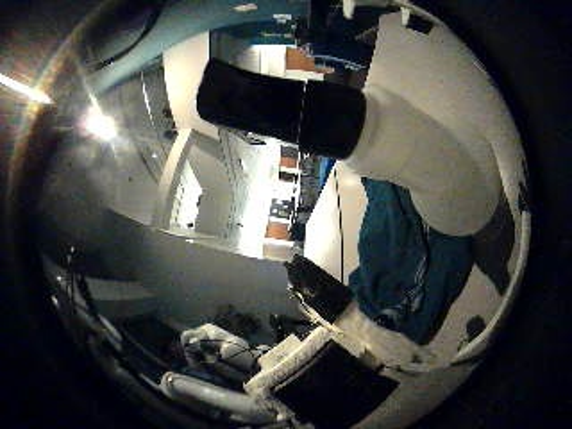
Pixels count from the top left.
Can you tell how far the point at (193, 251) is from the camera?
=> Close to 84.3 in.
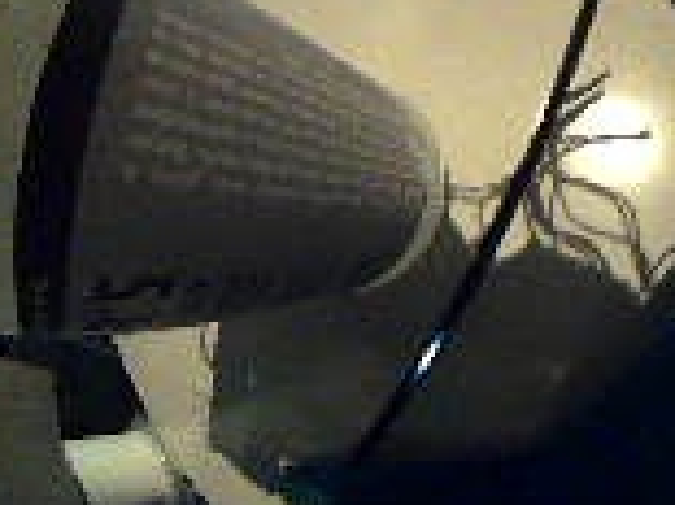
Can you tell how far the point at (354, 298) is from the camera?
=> Close to 6.0 in.
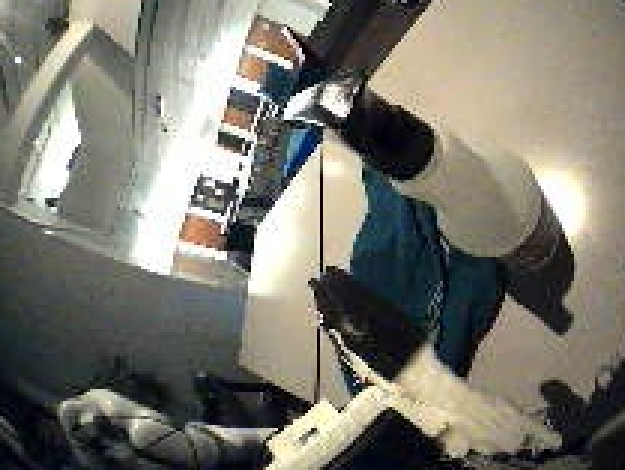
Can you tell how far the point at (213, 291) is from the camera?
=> Close to 83.6 in.
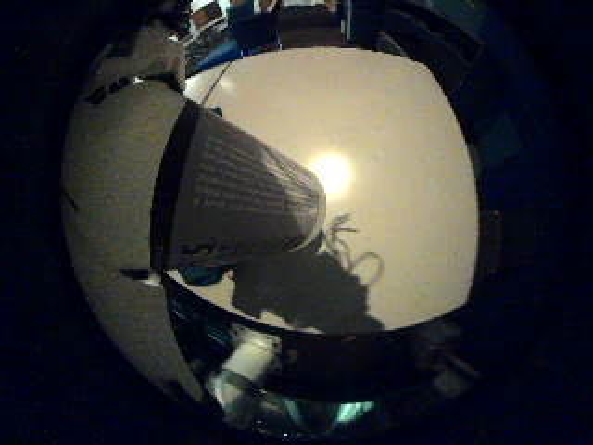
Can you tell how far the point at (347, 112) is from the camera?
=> Close to 11.4 in.
